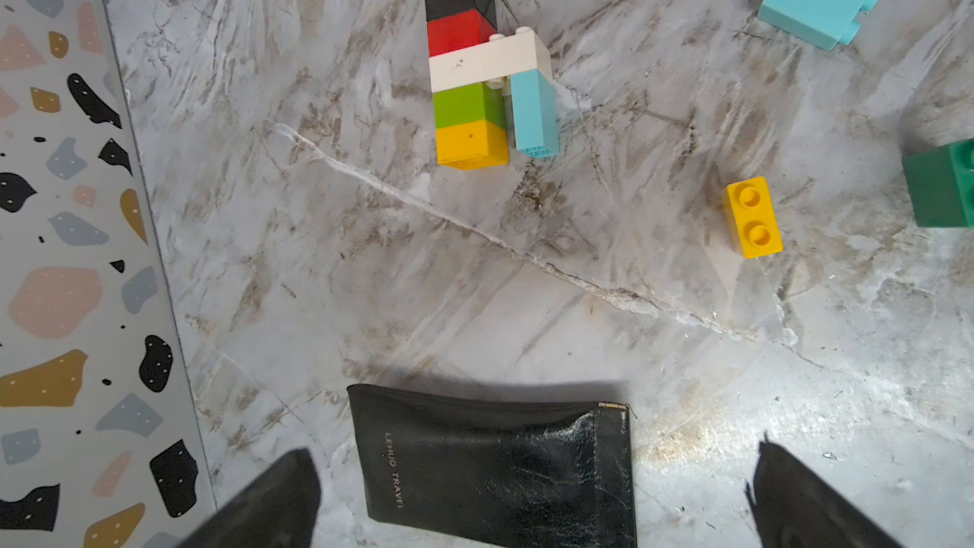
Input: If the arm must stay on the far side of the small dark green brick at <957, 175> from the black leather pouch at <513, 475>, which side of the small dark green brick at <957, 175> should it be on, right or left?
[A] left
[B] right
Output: [B]
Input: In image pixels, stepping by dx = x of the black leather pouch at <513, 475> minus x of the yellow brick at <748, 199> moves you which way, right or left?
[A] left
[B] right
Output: [A]
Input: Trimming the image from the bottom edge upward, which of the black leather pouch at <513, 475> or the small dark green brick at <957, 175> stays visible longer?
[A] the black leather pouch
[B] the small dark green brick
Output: [B]
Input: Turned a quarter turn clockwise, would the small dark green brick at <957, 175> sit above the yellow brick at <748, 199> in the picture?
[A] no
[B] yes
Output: [A]
